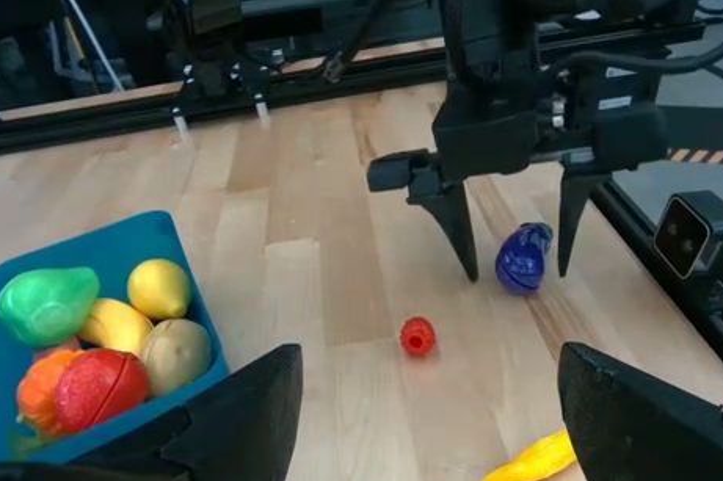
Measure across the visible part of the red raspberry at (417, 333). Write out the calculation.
Real size ≈ 2.5 cm
Edges: (417, 317), (417, 358)
Apparent size = 358 - 317 = 41 px
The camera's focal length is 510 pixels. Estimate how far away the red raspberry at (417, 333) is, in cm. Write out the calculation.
Distance from the camera = focal length * real size / apparent size = 510 * 2.5 / 41 = 31.1 cm
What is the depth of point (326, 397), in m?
0.306
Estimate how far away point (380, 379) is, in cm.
31.1
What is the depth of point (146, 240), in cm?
37.5
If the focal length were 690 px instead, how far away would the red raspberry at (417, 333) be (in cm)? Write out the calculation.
Distance from the camera = focal length * real size / apparent size = 690 * 2.5 / 41 = 42.1 cm
